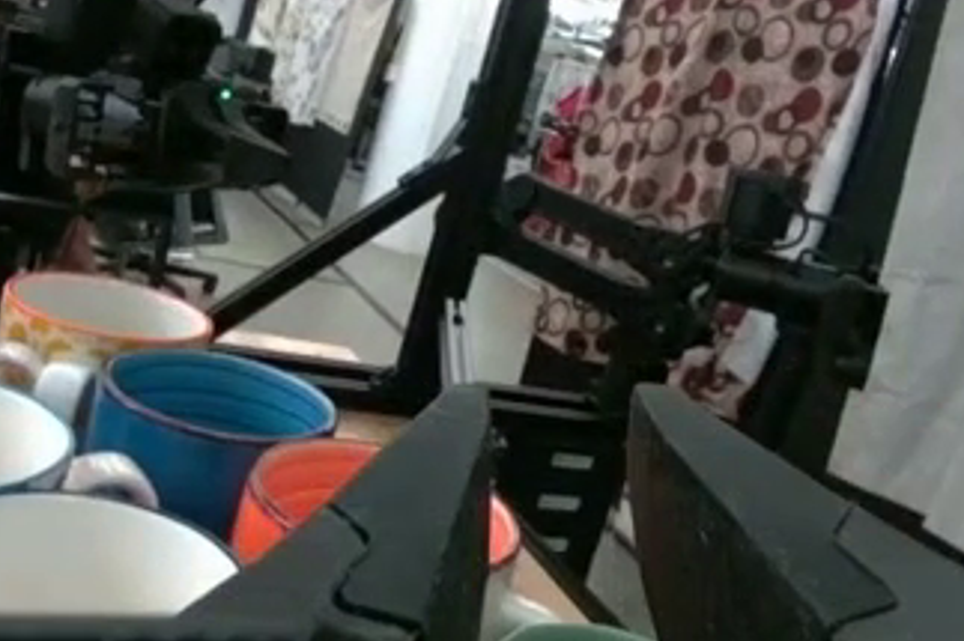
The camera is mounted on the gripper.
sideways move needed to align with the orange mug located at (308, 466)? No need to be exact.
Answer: left by 3 inches
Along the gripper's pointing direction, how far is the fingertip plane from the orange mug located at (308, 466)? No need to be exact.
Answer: 7 inches
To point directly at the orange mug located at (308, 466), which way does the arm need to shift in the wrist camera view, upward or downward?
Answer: down
